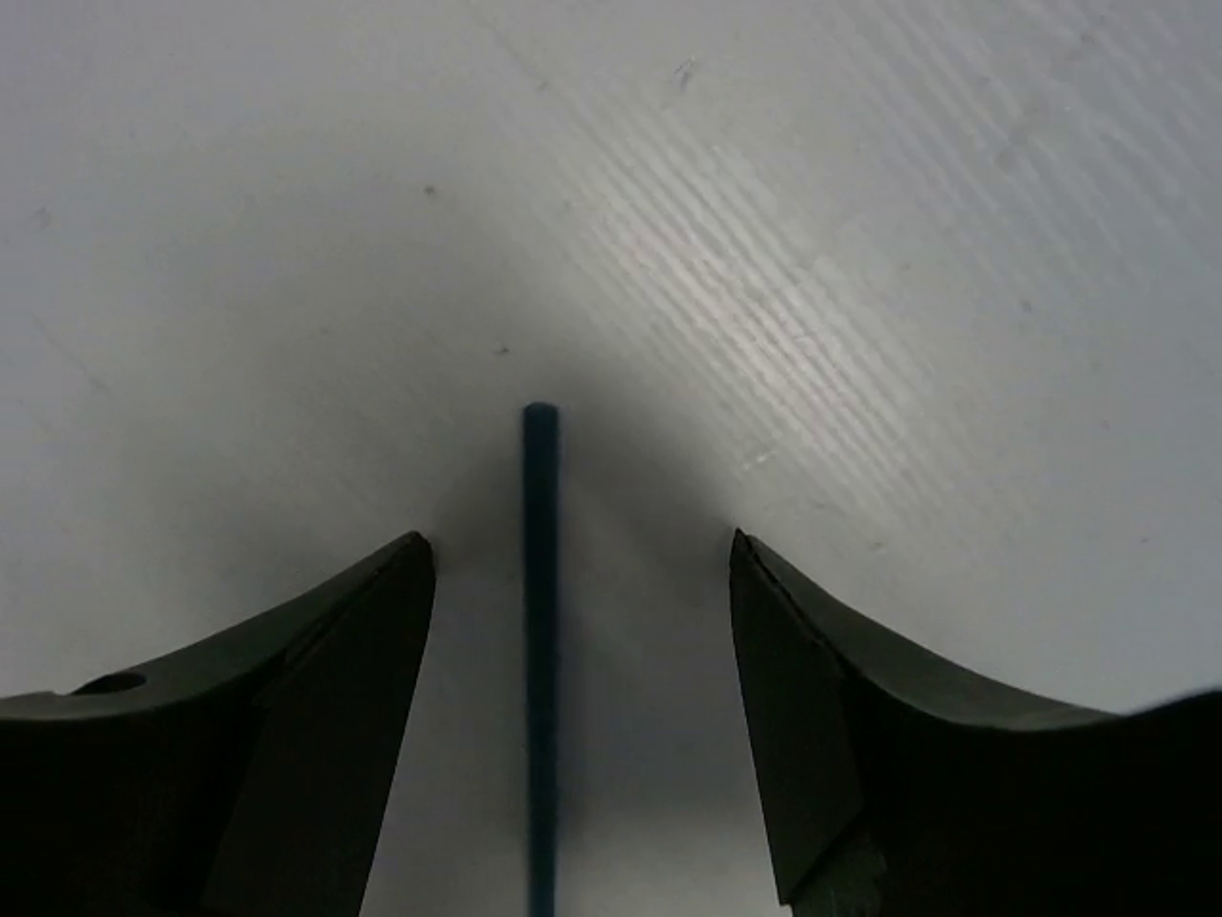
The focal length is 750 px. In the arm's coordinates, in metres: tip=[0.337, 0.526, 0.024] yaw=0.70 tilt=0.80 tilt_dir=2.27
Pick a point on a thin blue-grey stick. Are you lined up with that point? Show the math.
Thin blue-grey stick: pixel (541, 419)
Where the gripper would land if it went straight down: (580, 552)
Gap right in the picture: about -0.007 m
Gap up in the picture: about 0.027 m
Picture right, in the arm's axes = (cos(yaw), sin(yaw)) = (cos(0.70), sin(0.70)) = (0.765, 0.644)
Picture up, in the arm's axes = (-sin(yaw), cos(yaw)) = (-0.644, 0.765)
Move = gap right * picture right + gap up * picture up = -0.007 * (0.765, 0.644) + 0.027 * (-0.644, 0.765) = (-0.023, 0.016) m
Goal = tip + move = (0.337, 0.526) + (-0.023, 0.016) = (0.314, 0.542) m
Distance to move = sqrt((-0.023)^2 + 0.016^2) = 0.028 m
Lined up (within 0.02 m)? 0.028 >= 0.02, so no
